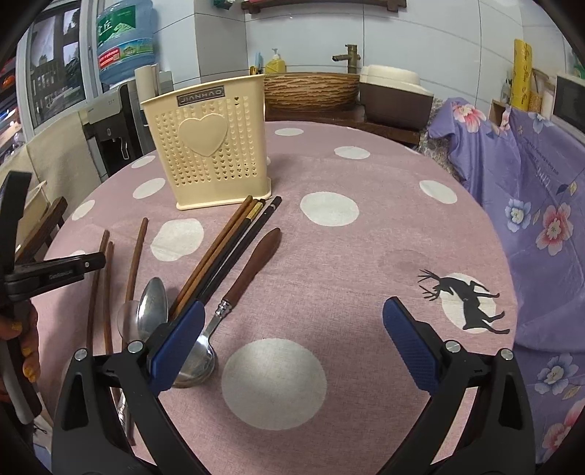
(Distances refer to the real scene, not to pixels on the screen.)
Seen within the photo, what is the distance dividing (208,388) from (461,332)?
200mm

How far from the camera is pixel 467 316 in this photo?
14.5cm

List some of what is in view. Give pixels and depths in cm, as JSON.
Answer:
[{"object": "spoons", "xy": [152, 311], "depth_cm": 14.0}, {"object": "perforated holder", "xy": [208, 146], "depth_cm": 22.4}]

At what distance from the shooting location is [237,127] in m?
0.214

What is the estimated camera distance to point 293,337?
151 millimetres

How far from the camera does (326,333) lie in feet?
0.499

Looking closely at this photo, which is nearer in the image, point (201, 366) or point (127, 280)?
point (201, 366)

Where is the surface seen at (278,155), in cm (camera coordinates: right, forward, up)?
(-2.7, 39.1, 14.8)

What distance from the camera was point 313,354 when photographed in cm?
14.1

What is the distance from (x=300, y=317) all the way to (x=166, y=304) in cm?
10.6

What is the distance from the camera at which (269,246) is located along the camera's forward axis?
21.0 cm

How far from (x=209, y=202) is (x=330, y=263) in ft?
0.573

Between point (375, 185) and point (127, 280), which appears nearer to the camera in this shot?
point (127, 280)

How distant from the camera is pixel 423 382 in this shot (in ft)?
0.198

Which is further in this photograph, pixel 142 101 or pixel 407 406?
pixel 142 101

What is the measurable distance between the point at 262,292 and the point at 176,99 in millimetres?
212

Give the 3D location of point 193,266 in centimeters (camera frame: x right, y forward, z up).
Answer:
(-9.8, 20.4, -3.0)

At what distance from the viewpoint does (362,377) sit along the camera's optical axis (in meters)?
0.125
